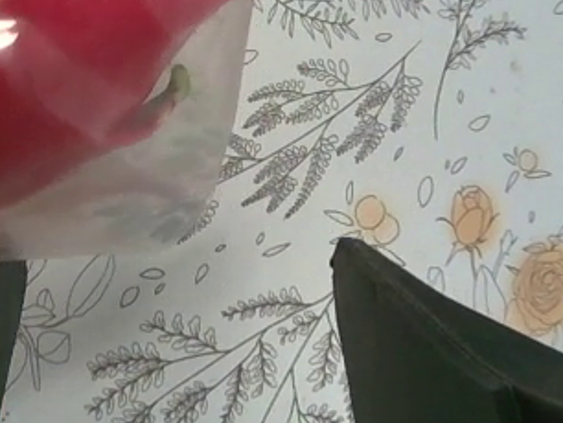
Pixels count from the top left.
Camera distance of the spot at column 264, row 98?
About 21.0 cm.
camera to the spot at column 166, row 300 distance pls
About 19.9 cm.
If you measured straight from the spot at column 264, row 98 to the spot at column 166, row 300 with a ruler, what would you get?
About 6.4 cm.
